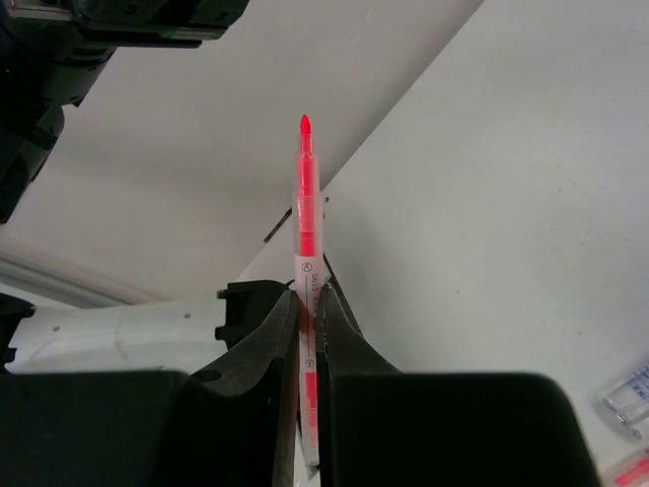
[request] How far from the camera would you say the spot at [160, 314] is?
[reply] 0.386 m
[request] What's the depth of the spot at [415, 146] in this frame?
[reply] 0.536 m
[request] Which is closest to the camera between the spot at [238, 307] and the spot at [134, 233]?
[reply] The spot at [238, 307]
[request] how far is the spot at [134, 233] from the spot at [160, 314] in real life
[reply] 0.310 m
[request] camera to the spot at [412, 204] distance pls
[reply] 0.492 m
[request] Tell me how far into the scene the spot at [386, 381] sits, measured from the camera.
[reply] 0.034 m
